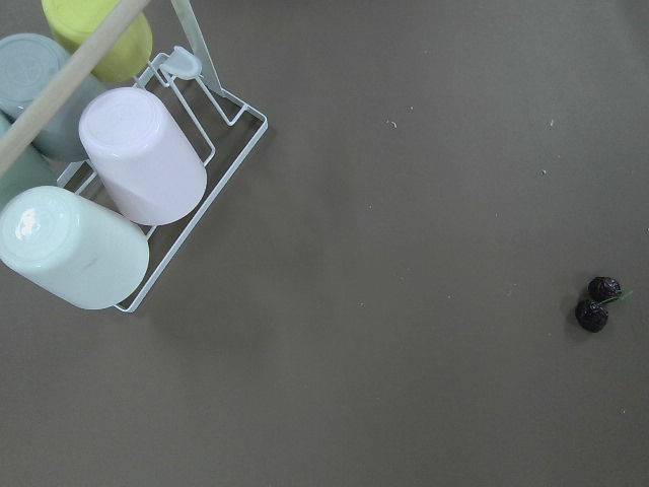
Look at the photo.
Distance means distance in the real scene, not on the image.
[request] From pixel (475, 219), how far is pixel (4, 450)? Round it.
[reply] approx 0.48 m
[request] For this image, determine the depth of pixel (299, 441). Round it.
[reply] Its depth is about 0.42 m.
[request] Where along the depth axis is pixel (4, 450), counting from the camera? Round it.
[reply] Around 0.41 m.
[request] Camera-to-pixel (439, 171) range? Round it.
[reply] Depth: 0.47 m.
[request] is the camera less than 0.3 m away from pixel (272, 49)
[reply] Nope.
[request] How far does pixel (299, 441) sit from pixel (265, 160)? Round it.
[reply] 0.27 m
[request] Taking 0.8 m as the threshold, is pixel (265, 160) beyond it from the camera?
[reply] Nope.
